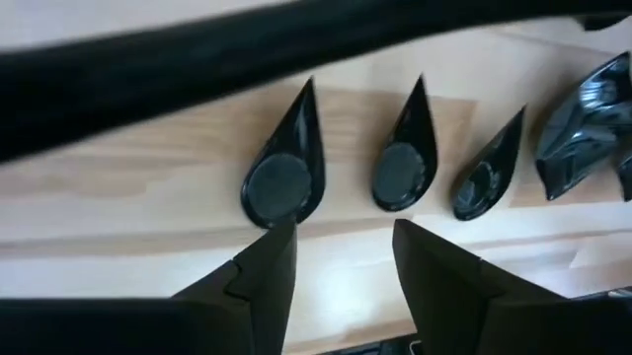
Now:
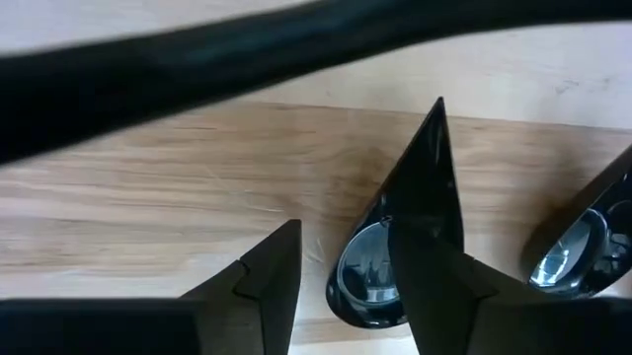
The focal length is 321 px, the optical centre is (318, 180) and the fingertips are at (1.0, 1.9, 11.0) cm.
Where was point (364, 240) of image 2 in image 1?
[265, 168]
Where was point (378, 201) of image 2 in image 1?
[272, 142]
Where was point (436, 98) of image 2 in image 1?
[307, 75]
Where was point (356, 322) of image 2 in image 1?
[262, 224]
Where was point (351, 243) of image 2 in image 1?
[257, 170]
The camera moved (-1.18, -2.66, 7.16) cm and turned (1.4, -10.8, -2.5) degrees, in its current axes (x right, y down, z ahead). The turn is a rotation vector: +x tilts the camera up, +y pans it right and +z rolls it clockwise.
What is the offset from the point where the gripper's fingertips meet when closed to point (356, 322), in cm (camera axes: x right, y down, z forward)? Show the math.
Same point in image 1: (262, 224)
Lens distortion: small
With the camera's turn undone = (262, 224) rotated by (-1.4, 10.8, 2.5) degrees = (321, 230)
Shift in y = 230 − 322 = -92 px
Pixels from centre = 230 − 180 = 50 px
Depth = (focal length × move down − pixels from centre × move ahead) ÷ shift = (321 × (-2.66) − 50 × 7.16) ÷ (-92) = (-853.86 − 358) ÷ (-92) = -1211.86 ÷ (-92) = 13.2 cm
Right of the camera = (x − centre x) × depth ÷ focal length = (356 − 318) × 13.2 ÷ 321 = 1.6 cm
Down from the camera = (y − centre y) × depth ÷ focal length = (322 − 180) × 13.2 ÷ 321 = 5.8 cm
Offset = (right, down, depth) − fingertips = (1.6, 5.8, 13.2) − (1.0, 1.9, 11.0) = (0.6, 3.9, 2.2) cm
If I closed now, would that point be between the fingertips? no
